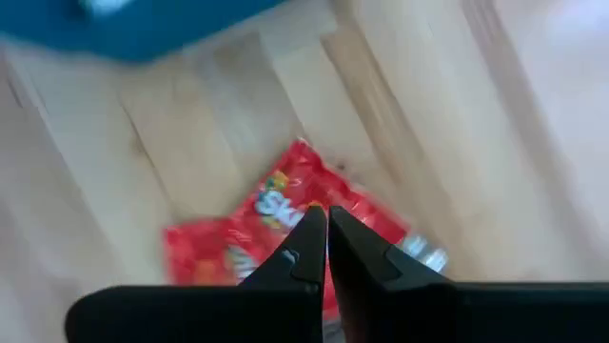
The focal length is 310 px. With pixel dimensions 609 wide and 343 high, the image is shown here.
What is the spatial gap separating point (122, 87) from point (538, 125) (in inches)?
9.85

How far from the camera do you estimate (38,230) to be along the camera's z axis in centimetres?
18.6

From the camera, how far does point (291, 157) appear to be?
0.591 feet

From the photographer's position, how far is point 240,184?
0.185 metres

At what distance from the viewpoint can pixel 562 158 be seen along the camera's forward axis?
0.189 metres

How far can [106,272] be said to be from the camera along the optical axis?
0.619ft

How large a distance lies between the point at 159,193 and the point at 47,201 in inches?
2.71

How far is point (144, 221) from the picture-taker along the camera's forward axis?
186 mm

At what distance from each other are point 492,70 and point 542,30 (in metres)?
0.038

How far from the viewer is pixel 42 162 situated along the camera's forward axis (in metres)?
0.183

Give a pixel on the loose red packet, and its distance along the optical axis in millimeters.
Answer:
[357, 206], 181 millimeters

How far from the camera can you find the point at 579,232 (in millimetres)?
192

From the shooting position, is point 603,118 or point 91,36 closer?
point 91,36

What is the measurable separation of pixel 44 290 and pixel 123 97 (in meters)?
0.129

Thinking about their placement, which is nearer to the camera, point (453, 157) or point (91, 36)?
point (91, 36)

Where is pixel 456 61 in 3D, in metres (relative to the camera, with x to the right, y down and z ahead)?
(0.092, -0.064, 0.183)

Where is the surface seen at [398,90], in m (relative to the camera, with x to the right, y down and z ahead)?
(0.057, -0.046, 0.183)
